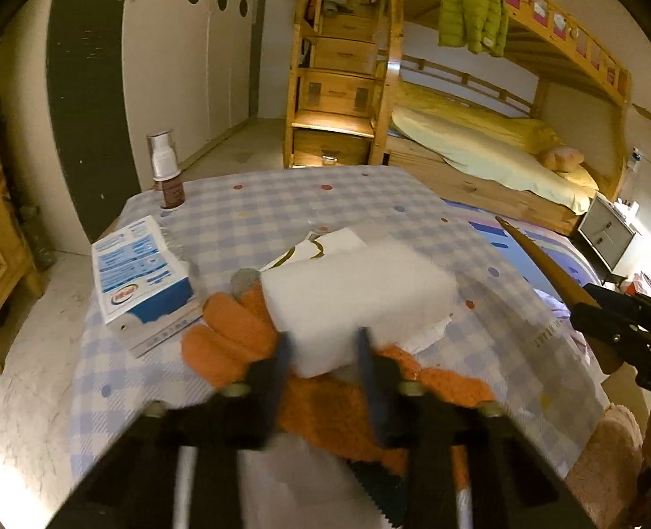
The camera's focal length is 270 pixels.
- Compute the depth of the surface at x=220, y=88 in camera coordinates. Use metres.
= 1.448
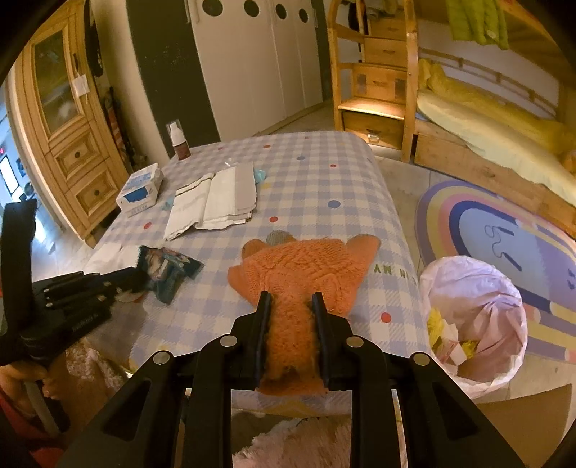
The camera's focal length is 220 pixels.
- Compute the depth of the orange glove near x=302, y=262 in camera coordinates. Use metres.
= 0.142
